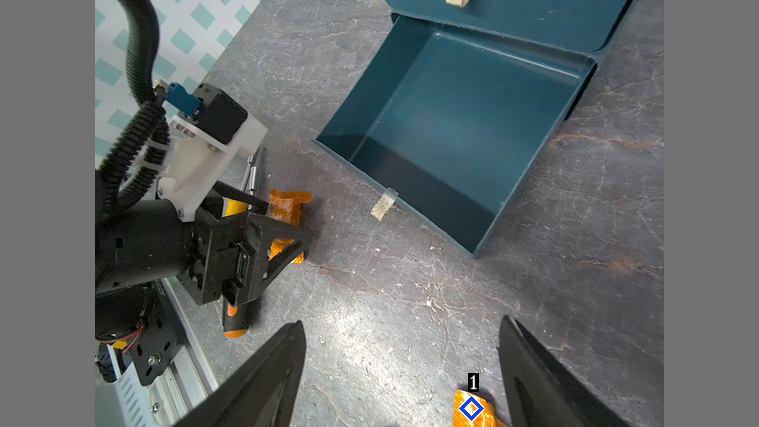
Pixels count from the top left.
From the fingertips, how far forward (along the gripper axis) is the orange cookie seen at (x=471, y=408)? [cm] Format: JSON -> {"value_cm": 3.8}
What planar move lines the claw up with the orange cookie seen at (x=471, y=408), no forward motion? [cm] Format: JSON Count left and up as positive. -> {"left_cm": -5.7, "up_cm": -12.6}
